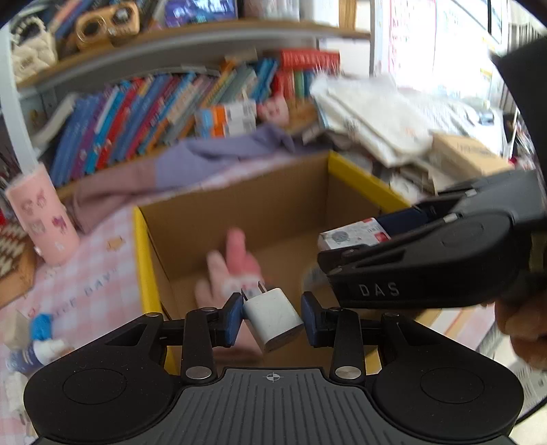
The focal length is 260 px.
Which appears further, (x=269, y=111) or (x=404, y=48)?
(x=404, y=48)

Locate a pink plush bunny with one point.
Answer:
(232, 260)

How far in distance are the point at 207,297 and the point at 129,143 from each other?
467mm

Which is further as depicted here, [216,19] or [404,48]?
[404,48]

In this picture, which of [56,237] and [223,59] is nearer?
[56,237]

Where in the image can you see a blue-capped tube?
(39, 336)

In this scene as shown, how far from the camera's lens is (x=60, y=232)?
12.24 inches

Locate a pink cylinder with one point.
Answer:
(41, 219)

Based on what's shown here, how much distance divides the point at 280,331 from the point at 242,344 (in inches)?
4.46

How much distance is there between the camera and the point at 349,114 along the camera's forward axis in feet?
1.574

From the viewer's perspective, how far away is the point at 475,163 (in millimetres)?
339

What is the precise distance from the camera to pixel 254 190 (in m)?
0.282

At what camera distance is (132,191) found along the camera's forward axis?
0.436m

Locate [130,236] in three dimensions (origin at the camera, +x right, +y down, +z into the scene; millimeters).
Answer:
(-238, 1, 373)

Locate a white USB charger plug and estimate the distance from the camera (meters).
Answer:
[274,318], 0.128 meters

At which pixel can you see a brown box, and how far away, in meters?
(468, 154), 0.366 meters

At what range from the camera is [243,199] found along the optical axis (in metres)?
0.282

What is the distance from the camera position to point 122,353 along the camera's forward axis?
0.061 m

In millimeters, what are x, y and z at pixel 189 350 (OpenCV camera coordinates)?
(-26, 35, 70)

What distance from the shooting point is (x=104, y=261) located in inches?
13.05

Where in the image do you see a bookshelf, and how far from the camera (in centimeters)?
(171, 103), 51.1 centimeters

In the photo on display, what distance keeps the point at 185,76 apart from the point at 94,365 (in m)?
0.617

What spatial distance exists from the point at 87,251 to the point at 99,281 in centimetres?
9.0
